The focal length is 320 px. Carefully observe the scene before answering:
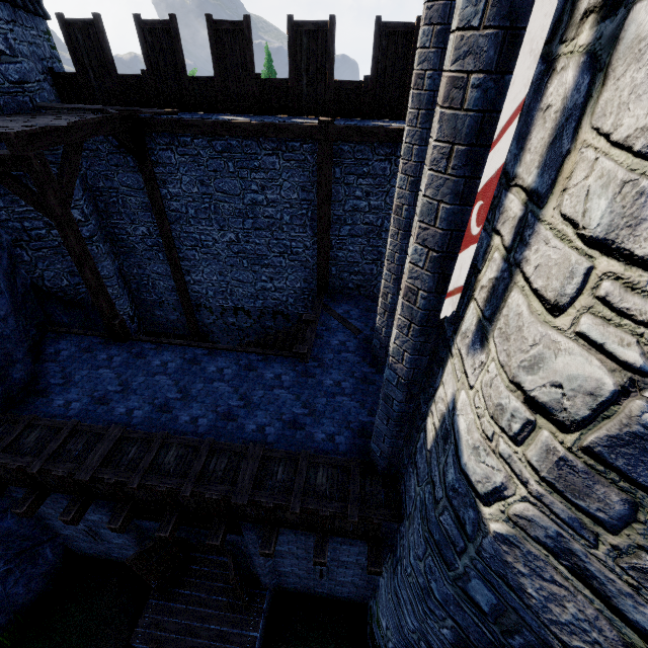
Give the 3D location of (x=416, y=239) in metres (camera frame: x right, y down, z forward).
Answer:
(0.99, -0.91, 3.47)

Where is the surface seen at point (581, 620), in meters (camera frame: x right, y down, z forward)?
(1.88, 2.16, 2.36)

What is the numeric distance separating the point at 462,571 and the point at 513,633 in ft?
1.93

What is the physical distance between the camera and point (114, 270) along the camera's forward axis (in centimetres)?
1084

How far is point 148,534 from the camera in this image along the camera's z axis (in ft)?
25.7

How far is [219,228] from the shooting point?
1027cm

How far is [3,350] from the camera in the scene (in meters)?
7.05

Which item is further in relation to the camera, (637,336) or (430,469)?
(430,469)

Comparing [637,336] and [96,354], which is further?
[96,354]

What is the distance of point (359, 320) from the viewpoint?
32.7ft

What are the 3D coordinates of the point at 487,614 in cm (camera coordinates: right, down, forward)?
(167, 296, 331)

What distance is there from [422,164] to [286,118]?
484 cm

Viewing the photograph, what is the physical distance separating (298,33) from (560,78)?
8.33 m

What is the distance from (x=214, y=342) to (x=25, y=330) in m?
6.14

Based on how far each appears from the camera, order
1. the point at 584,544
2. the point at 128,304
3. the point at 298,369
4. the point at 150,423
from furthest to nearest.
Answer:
1. the point at 128,304
2. the point at 298,369
3. the point at 150,423
4. the point at 584,544

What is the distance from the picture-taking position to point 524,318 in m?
2.21

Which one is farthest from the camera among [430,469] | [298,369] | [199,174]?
[199,174]

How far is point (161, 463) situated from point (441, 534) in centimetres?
522

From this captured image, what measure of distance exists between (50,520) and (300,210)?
34.5 ft

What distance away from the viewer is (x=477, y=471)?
2.87 metres

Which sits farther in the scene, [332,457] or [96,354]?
[96,354]

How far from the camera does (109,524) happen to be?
619 centimetres

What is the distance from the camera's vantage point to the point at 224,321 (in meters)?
12.7
